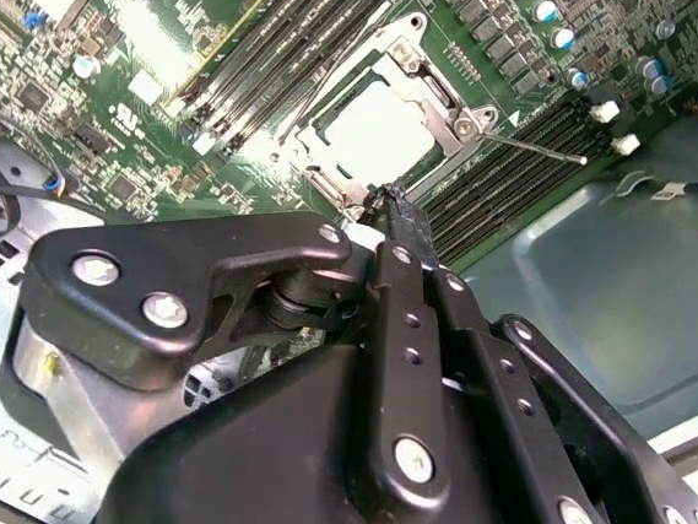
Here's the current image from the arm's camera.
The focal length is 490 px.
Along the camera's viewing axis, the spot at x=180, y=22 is 0.223 metres out.
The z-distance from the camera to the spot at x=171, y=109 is 0.222 metres.
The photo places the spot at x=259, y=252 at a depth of 0.098 metres.
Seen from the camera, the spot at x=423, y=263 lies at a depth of 0.136 metres.
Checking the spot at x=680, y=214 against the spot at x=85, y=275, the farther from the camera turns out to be the spot at x=680, y=214.
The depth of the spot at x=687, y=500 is 0.087 metres.
